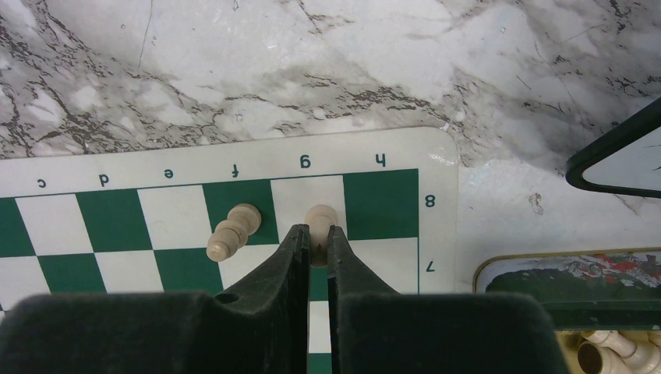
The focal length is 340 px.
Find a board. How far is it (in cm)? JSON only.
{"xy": [111, 216], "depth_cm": 18.8}
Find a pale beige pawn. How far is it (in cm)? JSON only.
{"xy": [239, 226], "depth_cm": 15.9}
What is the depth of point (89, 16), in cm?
15.8
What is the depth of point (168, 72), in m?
0.163
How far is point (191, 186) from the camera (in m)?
0.179
